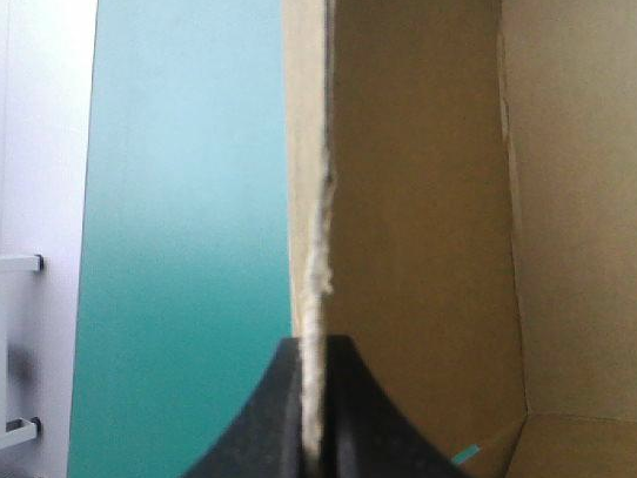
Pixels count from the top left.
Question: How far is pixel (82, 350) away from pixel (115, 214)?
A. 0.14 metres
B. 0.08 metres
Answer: A

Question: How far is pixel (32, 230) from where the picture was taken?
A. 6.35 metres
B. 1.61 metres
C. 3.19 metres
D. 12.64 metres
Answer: C

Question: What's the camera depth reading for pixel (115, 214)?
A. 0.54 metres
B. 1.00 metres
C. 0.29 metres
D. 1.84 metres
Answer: A

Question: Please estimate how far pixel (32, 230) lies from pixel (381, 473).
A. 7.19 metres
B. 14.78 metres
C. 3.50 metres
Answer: C

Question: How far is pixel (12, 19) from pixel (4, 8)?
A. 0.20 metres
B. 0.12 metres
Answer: B

